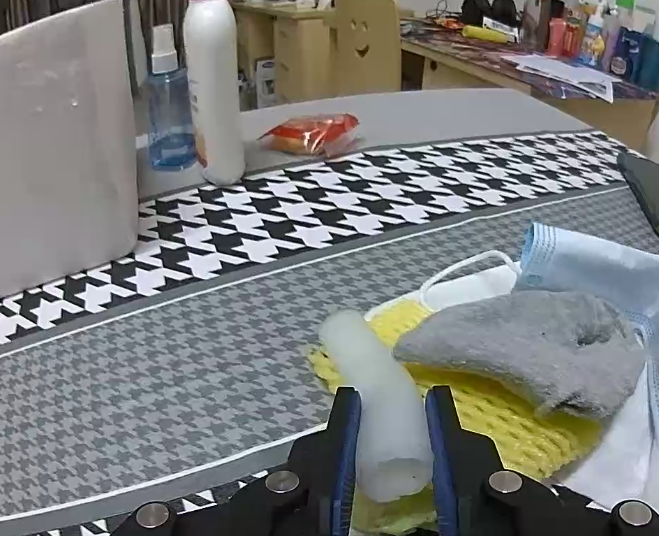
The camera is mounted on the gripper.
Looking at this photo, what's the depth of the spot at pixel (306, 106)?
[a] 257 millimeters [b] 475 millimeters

[b] 475 millimeters

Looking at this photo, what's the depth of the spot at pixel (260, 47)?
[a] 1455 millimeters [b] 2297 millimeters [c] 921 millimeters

[b] 2297 millimeters

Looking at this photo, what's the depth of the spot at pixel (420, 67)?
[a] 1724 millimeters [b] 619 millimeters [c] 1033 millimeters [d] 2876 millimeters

[c] 1033 millimeters

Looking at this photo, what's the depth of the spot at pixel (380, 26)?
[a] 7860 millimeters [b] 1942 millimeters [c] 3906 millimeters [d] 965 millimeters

[d] 965 millimeters

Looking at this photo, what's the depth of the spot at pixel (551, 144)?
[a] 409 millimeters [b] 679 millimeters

[a] 409 millimeters

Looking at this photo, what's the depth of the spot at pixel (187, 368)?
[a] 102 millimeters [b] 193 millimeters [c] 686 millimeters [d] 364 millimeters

[b] 193 millimeters

